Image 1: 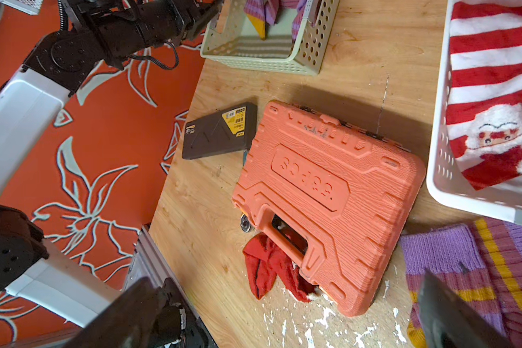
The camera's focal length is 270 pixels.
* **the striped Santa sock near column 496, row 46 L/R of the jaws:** Right
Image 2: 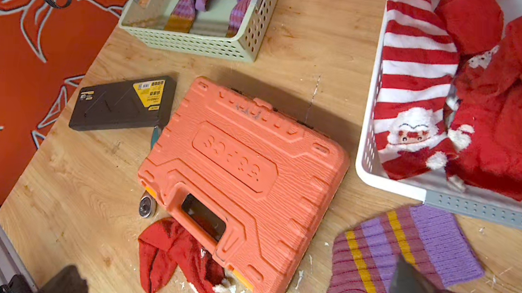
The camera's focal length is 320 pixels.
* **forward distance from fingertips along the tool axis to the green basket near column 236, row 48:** 433 millimeters
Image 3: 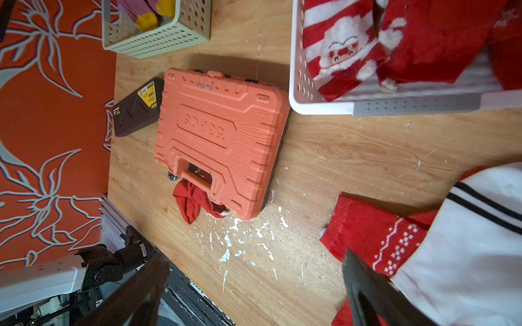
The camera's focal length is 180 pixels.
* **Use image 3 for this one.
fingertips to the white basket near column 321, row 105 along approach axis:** 124 millimeters
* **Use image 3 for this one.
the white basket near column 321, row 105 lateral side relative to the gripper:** Right
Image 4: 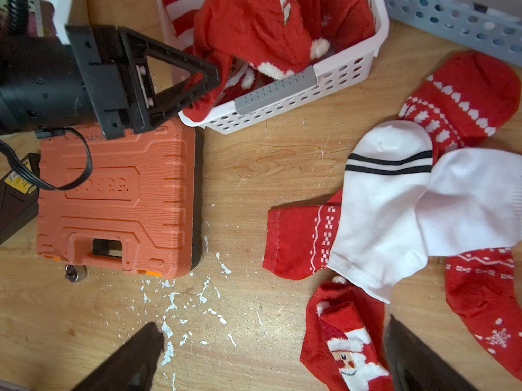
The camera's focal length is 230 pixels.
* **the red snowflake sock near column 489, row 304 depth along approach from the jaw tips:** 77 millimeters
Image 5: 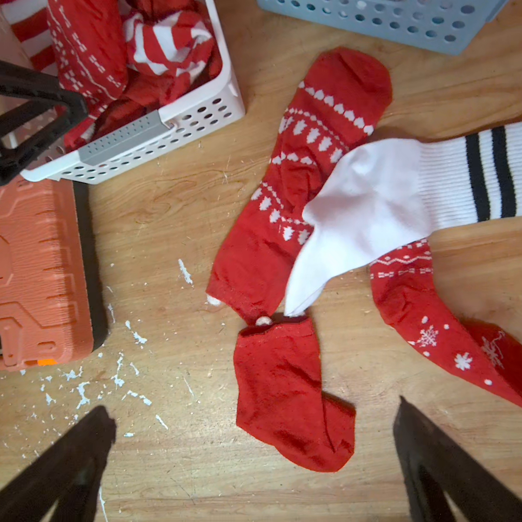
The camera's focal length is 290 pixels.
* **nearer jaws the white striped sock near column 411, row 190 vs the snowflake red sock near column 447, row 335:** The snowflake red sock
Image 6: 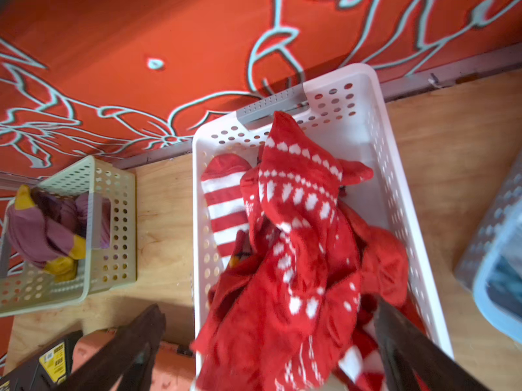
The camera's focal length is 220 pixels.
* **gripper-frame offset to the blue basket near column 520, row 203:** 159 millimeters to the right, 19 millimeters up and 60 millimeters forward
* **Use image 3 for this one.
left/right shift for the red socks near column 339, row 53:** 94 millimeters to the right
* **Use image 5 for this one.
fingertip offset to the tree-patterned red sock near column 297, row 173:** 38 millimeters to the right, 31 millimeters up and 208 millimeters forward
